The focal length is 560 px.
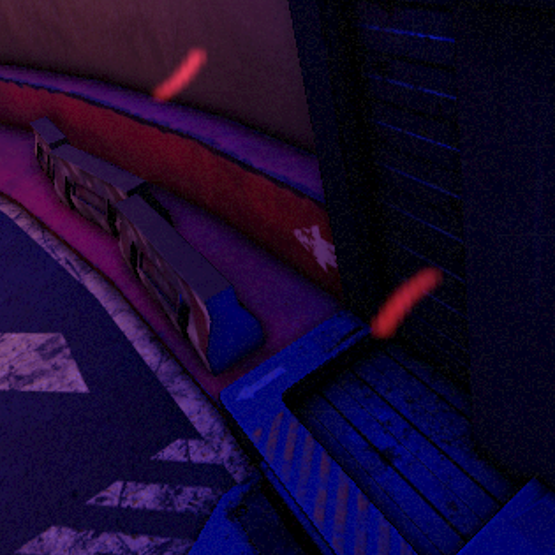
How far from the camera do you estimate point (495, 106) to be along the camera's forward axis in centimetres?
257

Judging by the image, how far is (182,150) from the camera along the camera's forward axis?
7532mm

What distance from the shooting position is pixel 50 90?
10.1 meters

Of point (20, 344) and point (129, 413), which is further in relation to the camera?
point (20, 344)

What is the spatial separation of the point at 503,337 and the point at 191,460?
296 cm

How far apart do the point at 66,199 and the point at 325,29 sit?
21.1ft

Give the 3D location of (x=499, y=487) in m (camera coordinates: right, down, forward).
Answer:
(1.56, 1.41, 4.31)

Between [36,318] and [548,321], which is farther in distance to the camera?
[36,318]

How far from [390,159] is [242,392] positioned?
93.2 inches

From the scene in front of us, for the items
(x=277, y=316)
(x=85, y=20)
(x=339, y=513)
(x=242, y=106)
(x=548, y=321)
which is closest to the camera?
(x=548, y=321)

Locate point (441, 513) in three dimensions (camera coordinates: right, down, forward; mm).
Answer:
(1130, 1564, 4268)

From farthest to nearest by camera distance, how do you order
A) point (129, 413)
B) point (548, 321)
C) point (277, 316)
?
point (277, 316) → point (129, 413) → point (548, 321)

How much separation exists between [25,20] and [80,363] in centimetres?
773

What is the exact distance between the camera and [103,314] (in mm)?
6979

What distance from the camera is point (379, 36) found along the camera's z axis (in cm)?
346

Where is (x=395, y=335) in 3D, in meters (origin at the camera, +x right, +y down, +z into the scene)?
(1.10, 0.49, 5.47)

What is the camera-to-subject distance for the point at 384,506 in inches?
173

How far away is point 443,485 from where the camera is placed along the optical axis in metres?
4.41

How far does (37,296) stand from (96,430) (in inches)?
103

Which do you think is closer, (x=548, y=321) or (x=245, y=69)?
(x=548, y=321)

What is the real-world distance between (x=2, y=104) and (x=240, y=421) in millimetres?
10765

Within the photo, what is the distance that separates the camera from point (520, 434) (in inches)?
154

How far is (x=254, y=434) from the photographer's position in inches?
187
